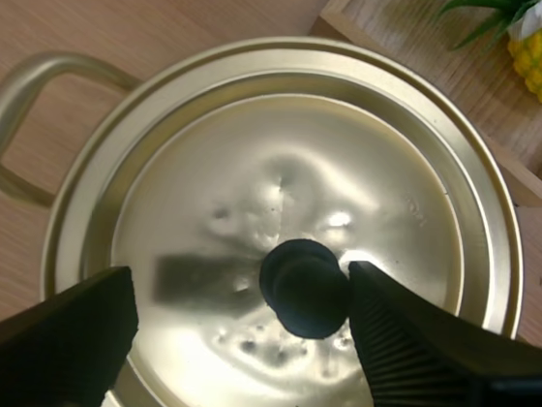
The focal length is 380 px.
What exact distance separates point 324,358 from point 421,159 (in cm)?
8.0

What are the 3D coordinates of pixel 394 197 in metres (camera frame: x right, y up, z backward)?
(0.045, 0.002, -0.136)

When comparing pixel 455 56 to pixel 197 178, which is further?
pixel 455 56

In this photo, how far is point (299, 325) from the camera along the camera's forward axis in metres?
0.106

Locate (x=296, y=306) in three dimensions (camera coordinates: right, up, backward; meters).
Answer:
(0.007, -0.029, -0.106)

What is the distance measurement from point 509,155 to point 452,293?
0.316ft

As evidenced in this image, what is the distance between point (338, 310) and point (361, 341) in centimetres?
1.2

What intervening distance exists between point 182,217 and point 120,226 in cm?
2.0

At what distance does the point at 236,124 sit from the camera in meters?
0.131

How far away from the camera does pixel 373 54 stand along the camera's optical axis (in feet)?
0.433

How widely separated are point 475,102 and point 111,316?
0.208 m

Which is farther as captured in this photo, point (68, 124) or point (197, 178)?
point (68, 124)

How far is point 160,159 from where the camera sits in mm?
128

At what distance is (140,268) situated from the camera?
0.130 m

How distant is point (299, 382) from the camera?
0.439 ft

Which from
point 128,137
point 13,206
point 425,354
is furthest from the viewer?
point 13,206

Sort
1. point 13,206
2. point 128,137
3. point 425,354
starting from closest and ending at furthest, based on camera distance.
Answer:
point 425,354 → point 128,137 → point 13,206

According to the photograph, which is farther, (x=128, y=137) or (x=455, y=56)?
(x=455, y=56)

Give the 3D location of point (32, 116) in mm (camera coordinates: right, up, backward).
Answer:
(-120, 44, -192)

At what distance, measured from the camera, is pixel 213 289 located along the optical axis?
0.425 ft

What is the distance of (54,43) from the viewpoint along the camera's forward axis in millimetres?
192

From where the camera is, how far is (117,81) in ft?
0.412

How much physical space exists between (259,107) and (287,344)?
0.273 ft
